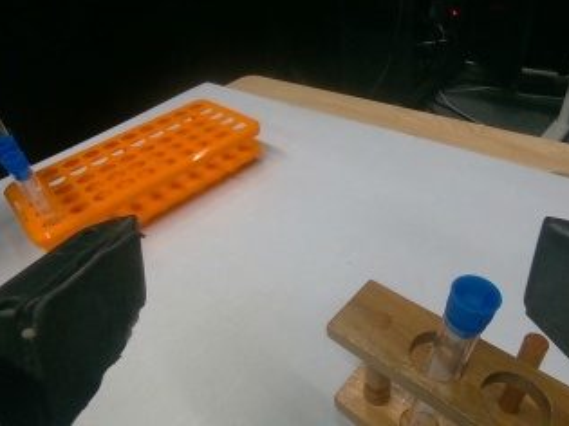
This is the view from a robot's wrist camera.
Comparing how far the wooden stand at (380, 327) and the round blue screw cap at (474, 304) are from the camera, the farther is the wooden stand.
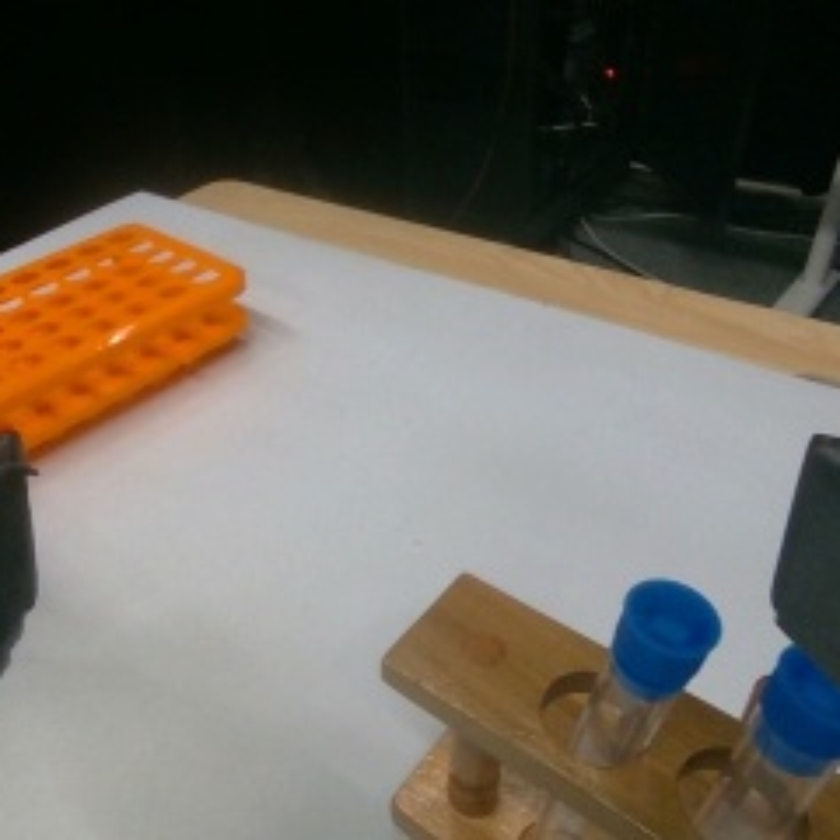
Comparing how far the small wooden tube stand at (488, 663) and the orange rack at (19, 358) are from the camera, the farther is the orange rack.
